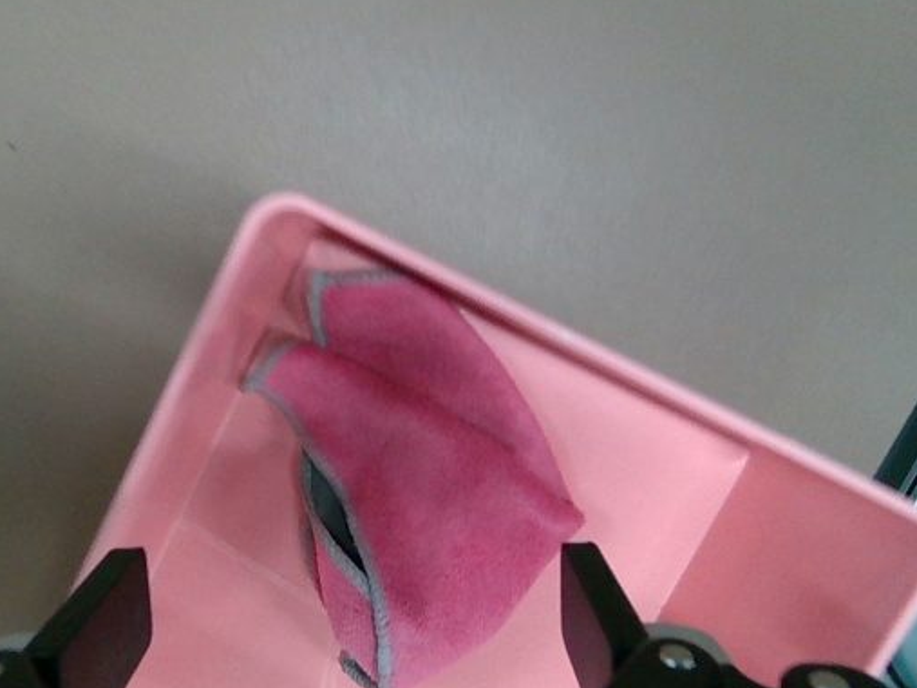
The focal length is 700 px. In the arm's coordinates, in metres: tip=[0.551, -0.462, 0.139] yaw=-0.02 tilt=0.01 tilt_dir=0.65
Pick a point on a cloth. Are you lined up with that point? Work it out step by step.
Cloth: at (427, 462)
Where the gripper would land: (373, 413)
Error right in the picture ≈ 0.021 m
Error up in the picture ≈ -0.020 m
Picture right, in the arm's axes = (cos(yaw), sin(yaw)) = (cos(-0.02), sin(-0.02)) = (1.000, -0.020)
Picture up, in the arm's axes = (-sin(yaw), cos(yaw)) = (0.020, 1.000)
Move = error right * picture right + error up * picture up = 0.021 * (1.000, -0.020) + (-0.020) * (0.020, 1.000) = (0.021, -0.020) m
New position = tip + move = (0.551, -0.462) + (0.021, -0.020) = (0.572, -0.482) m
Length of the move = sqrt(0.021^2 + (-0.020)^2) = 0.029 m
Lined up (within 0.02 m)? 0.029 >= 0.02, so no
